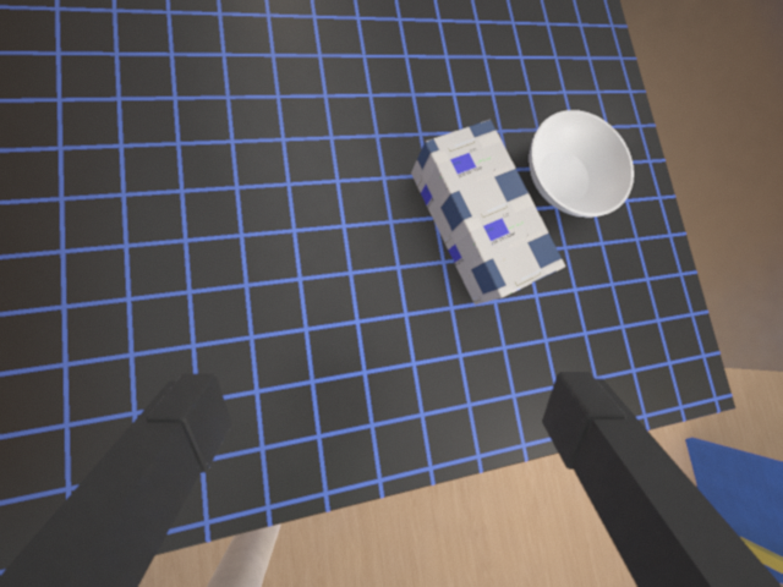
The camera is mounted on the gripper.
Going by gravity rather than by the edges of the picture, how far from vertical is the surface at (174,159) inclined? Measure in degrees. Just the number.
90
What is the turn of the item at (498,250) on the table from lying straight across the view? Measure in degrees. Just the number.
65
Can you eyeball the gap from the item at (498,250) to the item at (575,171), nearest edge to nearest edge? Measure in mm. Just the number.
34
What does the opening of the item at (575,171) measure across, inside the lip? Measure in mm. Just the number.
111
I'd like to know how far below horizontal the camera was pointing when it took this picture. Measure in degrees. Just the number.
77
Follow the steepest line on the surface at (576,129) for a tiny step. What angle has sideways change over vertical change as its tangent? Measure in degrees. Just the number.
40
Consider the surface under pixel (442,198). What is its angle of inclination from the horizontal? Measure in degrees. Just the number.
90
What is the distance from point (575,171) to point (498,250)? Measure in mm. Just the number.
174
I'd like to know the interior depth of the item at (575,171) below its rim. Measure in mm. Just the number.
29
